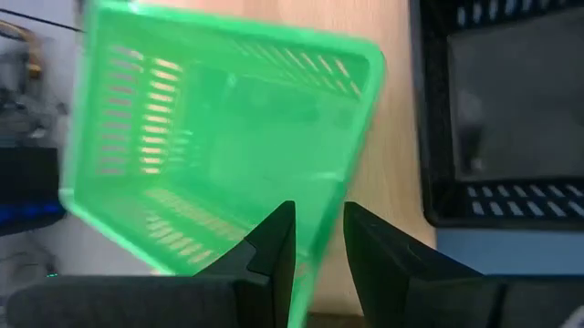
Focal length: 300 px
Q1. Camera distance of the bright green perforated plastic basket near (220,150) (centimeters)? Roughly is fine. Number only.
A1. 21

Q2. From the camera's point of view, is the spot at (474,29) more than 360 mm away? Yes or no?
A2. no

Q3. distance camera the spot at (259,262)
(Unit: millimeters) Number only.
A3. 62

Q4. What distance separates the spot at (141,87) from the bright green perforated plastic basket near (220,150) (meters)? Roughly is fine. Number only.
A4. 0.07

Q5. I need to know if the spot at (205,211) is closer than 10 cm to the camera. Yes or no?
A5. no

